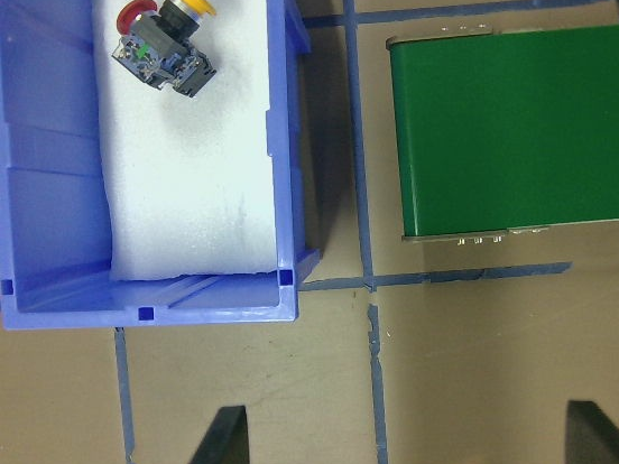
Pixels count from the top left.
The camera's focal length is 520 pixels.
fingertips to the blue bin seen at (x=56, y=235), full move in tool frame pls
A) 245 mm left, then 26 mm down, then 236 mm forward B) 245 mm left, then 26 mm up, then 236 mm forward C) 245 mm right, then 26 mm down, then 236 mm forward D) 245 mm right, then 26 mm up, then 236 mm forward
B
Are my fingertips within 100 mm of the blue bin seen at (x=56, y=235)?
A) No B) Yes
A
